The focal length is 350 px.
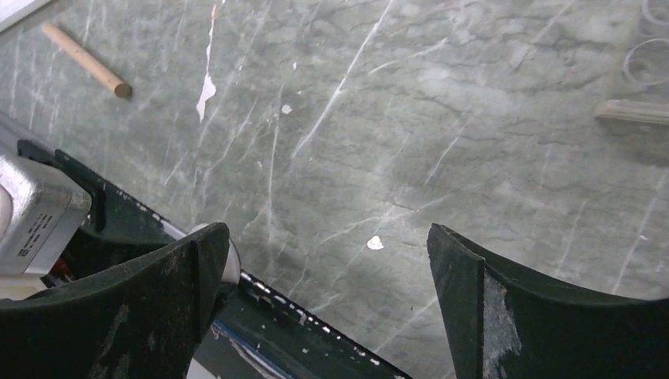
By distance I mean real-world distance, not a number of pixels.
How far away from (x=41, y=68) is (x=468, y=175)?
50.5 cm

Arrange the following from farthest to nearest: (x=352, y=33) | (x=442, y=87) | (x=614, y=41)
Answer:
(x=352, y=33)
(x=442, y=87)
(x=614, y=41)

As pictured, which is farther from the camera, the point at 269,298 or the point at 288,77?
the point at 269,298

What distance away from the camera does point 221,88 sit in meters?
0.264

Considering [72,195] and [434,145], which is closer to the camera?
[72,195]

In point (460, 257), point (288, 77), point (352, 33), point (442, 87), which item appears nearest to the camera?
point (460, 257)

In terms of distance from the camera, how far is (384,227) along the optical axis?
0.209 meters

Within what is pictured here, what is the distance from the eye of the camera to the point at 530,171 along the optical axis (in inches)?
6.45

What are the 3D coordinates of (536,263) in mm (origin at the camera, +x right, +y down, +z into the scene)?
(100, 37, 168)

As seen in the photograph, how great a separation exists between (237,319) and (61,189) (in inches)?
7.35

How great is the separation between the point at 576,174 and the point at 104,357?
18.3cm

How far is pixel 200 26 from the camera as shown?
0.874ft

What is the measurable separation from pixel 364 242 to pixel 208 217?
0.148 m

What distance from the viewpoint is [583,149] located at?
0.151 metres

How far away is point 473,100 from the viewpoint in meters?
0.173

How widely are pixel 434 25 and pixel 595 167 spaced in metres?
0.102

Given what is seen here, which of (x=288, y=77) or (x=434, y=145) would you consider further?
(x=288, y=77)

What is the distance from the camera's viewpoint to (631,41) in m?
0.137

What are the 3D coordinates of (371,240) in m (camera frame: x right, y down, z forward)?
(0.023, 0.032, 0.215)

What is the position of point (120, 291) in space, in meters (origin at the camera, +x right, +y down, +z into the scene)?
(-0.048, 0.023, 0.079)

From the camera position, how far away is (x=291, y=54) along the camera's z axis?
0.742 feet

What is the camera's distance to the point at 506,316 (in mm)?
77

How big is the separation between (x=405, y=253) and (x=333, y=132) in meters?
0.086
